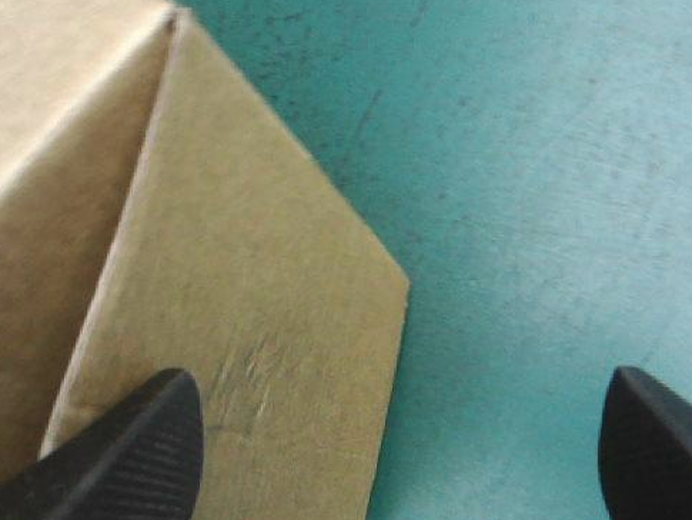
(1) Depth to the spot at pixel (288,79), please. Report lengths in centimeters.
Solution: 31.4
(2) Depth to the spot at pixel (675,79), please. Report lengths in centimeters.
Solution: 26.0
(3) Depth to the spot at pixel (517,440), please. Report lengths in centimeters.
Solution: 26.3
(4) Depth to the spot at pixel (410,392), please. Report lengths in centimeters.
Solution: 27.9
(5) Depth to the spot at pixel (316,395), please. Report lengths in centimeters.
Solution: 19.6
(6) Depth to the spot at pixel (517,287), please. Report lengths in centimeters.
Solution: 27.0
